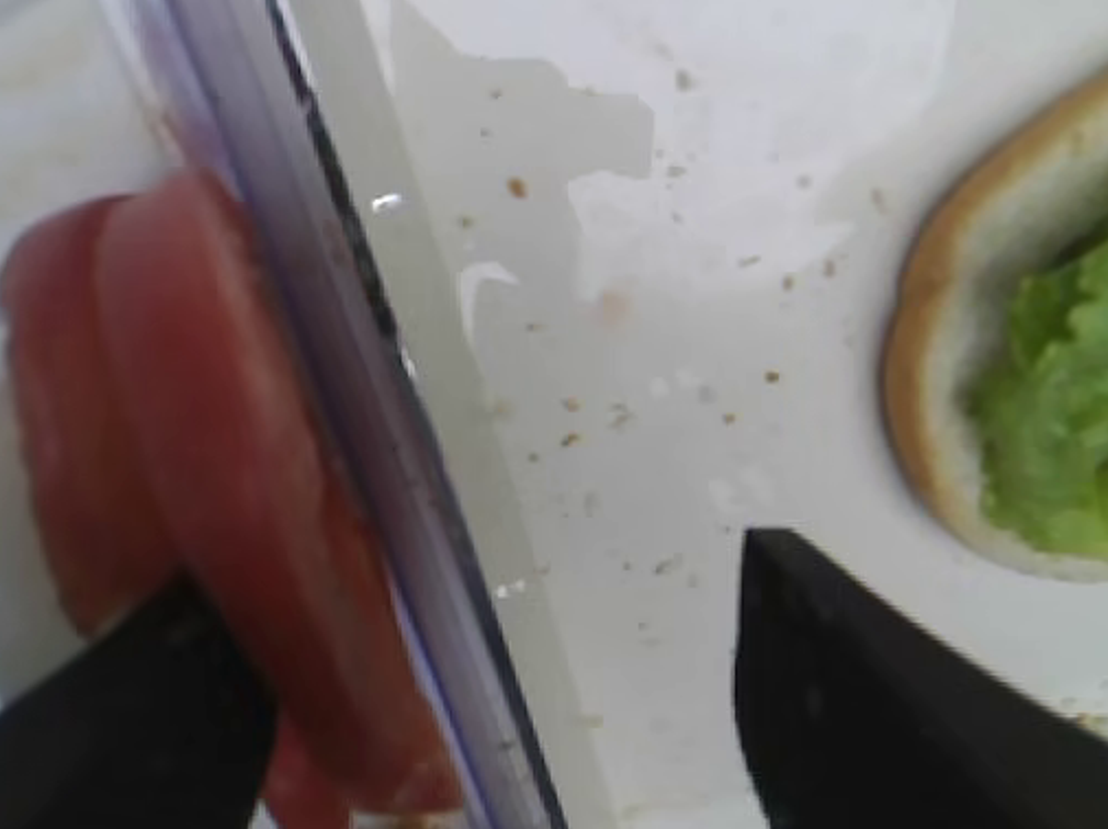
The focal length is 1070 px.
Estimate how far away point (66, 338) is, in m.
0.106
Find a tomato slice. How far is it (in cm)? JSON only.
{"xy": [257, 512], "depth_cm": 10.5}
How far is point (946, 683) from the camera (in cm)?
8.4
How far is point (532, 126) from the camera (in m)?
0.155
